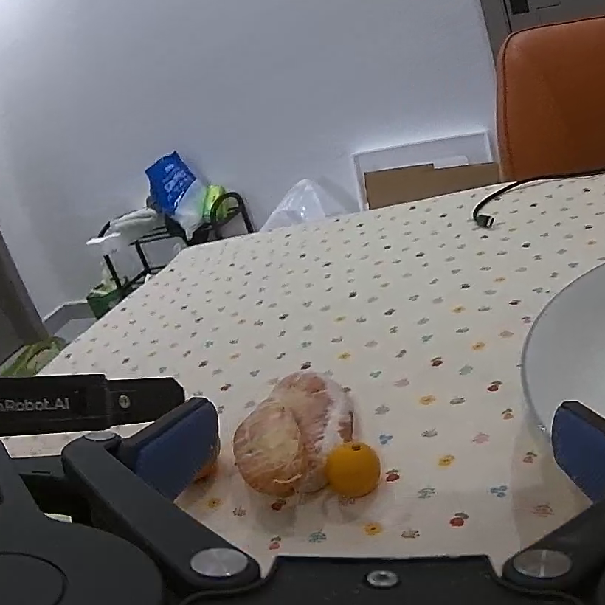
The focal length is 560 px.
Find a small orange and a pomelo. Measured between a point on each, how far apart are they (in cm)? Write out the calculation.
Small orange: pixel (354, 469), depth ≈ 23.4 cm
Pomelo: pixel (292, 433), depth ≈ 25.2 cm
Difference in the image plane ≈ 3.2 cm
Depth difference = 25.2 - 23.4 = 1.8 cm
Total distance = √(difference in the image plane² + depth difference²) = √(3.2² + 1.8²) = 3.7 cm
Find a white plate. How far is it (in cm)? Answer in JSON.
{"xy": [602, 317], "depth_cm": 27.3}
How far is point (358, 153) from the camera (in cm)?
180.6
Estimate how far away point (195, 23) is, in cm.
173.6
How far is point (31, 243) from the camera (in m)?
2.444
